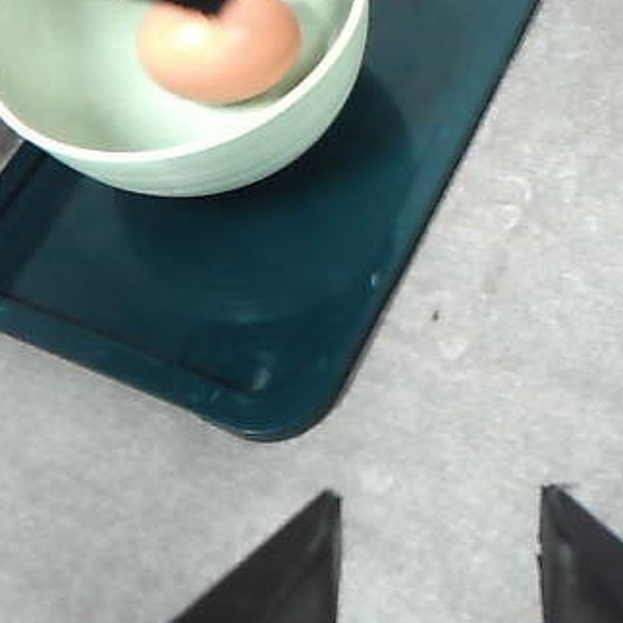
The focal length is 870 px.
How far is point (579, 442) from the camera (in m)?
0.274
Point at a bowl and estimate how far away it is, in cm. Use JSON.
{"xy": [62, 78], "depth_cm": 31.8}
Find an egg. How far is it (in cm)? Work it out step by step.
Position in the image: (224, 58)
Edge pixels: (144, 68), (298, 22)
Size in the image = √((298 - 144)² + (68 - 22)²) = 161 px
Actual size ≈ 5.9 cm
Depth = focal length · actual size / size in the image = 870 · 5.9 / 161 = 31.9 cm
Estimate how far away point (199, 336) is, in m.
0.302
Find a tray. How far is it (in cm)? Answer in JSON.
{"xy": [234, 305], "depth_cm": 30.5}
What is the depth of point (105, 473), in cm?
28.8
